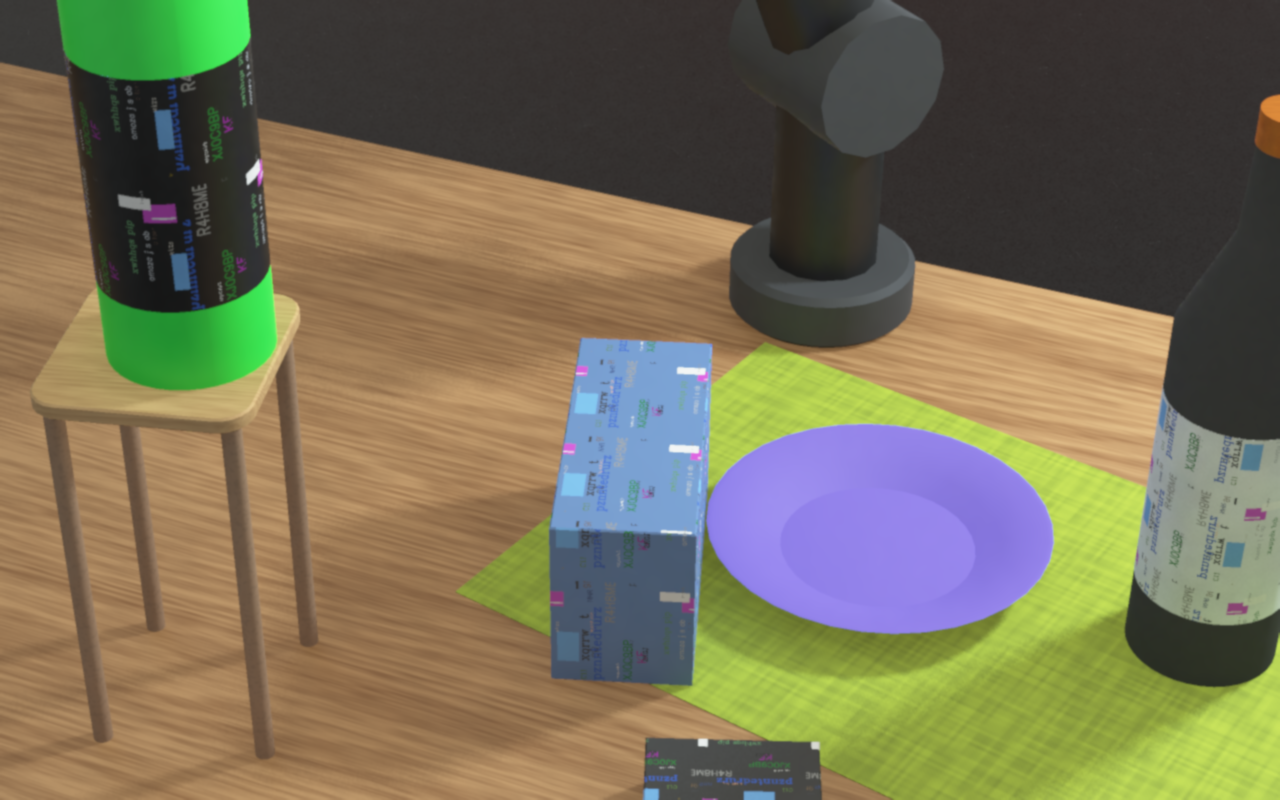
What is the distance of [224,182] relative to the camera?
1.000 metres

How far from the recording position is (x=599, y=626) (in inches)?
46.16

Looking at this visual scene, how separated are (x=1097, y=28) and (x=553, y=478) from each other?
2474mm

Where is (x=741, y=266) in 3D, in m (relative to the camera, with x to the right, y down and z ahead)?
(0.062, -0.081, 1.459)

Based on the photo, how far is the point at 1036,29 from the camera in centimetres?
361.4

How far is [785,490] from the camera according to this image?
1.312 metres

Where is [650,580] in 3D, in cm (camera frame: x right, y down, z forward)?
(0.5, 8.7, 115.4)

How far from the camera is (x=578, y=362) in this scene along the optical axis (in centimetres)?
125.9

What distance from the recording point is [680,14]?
3.646 metres

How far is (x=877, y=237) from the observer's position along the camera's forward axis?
145.3 centimetres

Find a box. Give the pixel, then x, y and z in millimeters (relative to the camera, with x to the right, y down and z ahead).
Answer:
(631, 513), at (-4, 54, 1151)

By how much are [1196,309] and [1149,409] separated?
0.973 ft

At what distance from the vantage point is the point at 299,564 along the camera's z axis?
46.62 inches

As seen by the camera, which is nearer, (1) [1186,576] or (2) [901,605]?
(1) [1186,576]

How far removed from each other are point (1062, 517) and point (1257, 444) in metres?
0.210

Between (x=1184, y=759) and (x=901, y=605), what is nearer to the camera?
(x=1184, y=759)

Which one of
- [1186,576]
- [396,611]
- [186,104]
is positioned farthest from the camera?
[396,611]

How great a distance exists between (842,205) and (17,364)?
49.8cm
